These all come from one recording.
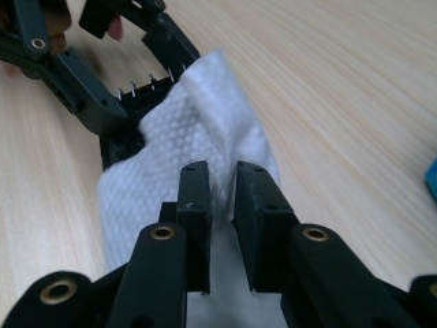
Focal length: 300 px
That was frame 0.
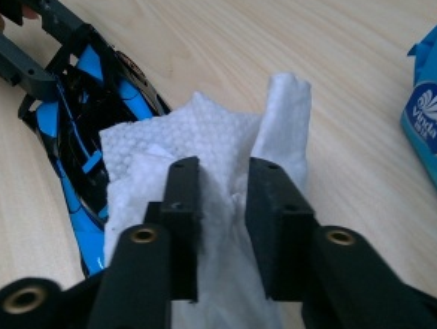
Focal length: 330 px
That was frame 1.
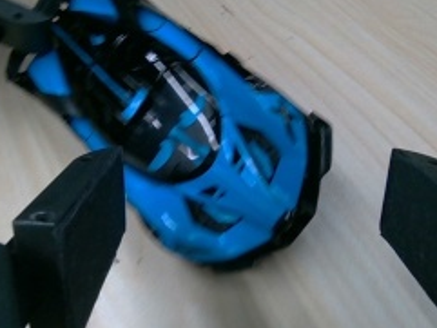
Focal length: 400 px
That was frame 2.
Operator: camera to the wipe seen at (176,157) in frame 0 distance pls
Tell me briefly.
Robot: Maybe 114 mm.
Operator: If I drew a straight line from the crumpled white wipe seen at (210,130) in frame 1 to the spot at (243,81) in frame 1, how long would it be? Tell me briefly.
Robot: ~120 mm
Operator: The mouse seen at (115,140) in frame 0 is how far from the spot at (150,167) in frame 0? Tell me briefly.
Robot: About 31 mm.
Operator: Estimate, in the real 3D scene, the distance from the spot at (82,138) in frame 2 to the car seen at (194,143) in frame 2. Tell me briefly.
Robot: 54 mm
